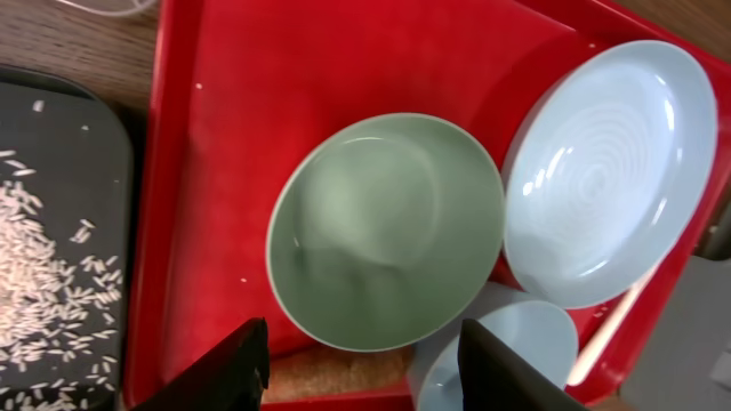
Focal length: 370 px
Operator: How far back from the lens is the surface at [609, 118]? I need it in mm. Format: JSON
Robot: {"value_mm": 248}
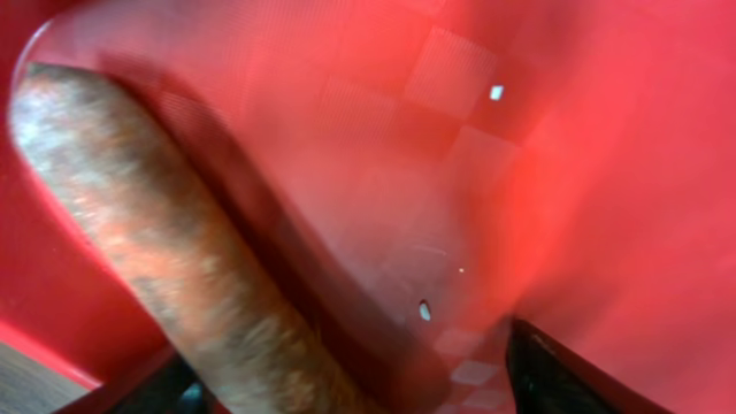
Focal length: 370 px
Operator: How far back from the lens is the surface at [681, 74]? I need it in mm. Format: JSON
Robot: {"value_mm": 65}
